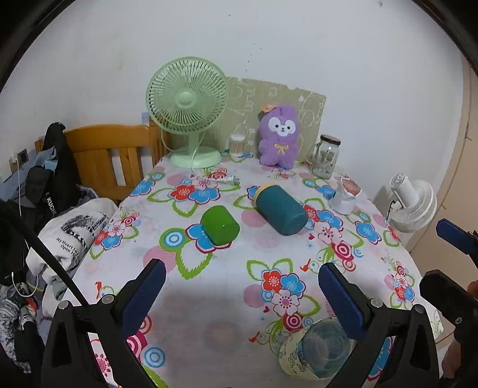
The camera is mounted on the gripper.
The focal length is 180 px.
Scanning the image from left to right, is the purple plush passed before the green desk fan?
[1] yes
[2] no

2

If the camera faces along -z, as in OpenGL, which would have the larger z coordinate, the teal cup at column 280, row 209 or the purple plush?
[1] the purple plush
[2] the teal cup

2

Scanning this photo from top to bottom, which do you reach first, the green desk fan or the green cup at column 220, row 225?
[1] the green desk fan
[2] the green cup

1

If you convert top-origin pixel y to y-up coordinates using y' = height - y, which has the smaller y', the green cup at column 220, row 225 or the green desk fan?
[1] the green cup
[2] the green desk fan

1

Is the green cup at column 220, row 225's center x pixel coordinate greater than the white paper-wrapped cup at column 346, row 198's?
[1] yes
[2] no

2

